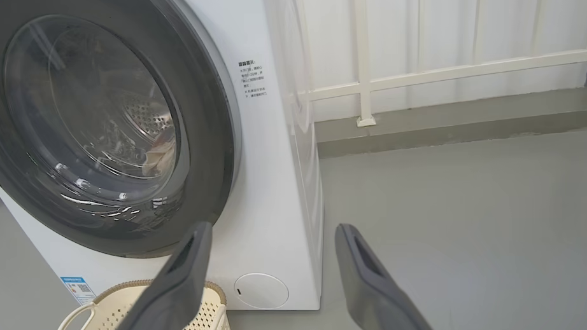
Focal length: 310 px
Q: Which is nearer in depth, the spot at (x=428, y=262) or the spot at (x=120, y=102)?
A: spot at (x=120, y=102)
Q: What's farther from the viewpoint: the spot at (x=231, y=303) or the spot at (x=410, y=95)?
A: spot at (x=410, y=95)
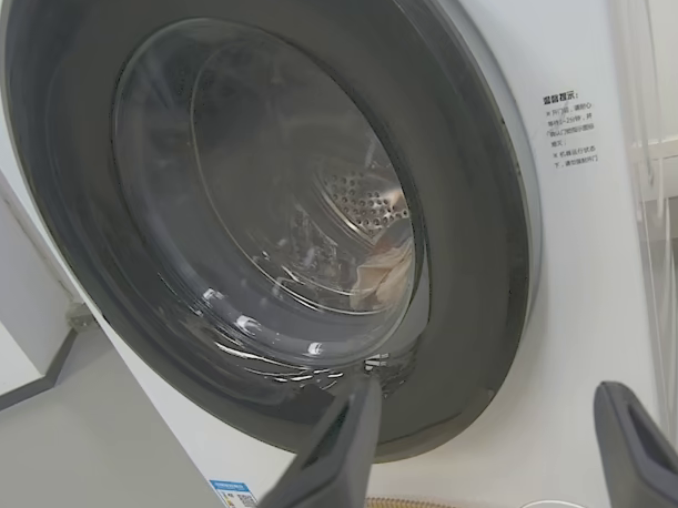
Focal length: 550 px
Q: Which is nearer in depth, the spot at (x=218, y=347) or the spot at (x=31, y=447)?
A: spot at (x=218, y=347)
Q: What's farther from the viewpoint: the spot at (x=275, y=221) or the spot at (x=478, y=443)?
A: spot at (x=275, y=221)
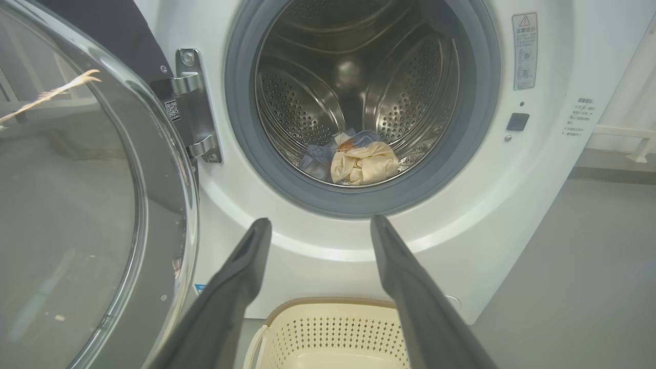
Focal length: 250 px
Q: Which is nearer in depth, the spot at (x=573, y=99) or the spot at (x=328, y=287)?
A: spot at (x=573, y=99)
Q: What's farther from the viewpoint: the spot at (x=229, y=56) or the spot at (x=305, y=318)?
A: spot at (x=305, y=318)
